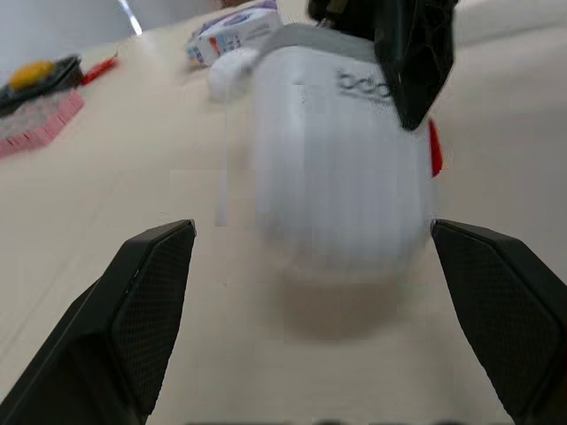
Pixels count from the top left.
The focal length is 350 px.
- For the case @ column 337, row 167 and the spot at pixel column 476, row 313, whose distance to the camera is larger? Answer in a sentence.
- It's the case @ column 337, row 167.
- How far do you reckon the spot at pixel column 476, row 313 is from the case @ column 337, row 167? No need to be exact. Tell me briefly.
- Best guess: 51 mm.
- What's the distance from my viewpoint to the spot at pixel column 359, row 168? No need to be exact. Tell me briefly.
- About 103 mm from the camera.
